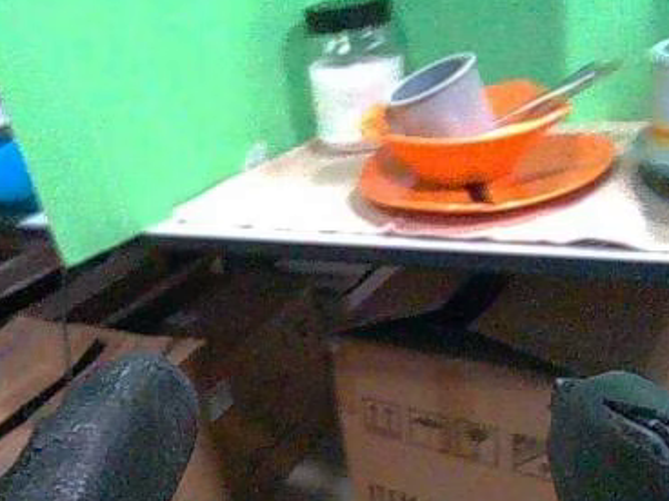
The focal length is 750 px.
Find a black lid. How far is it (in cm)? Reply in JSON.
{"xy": [353, 13], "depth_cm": 75.3}
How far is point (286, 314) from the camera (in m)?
1.197
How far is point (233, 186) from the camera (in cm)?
75.7
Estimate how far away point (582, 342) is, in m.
0.705
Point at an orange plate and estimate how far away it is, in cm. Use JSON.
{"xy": [564, 164], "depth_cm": 64.2}
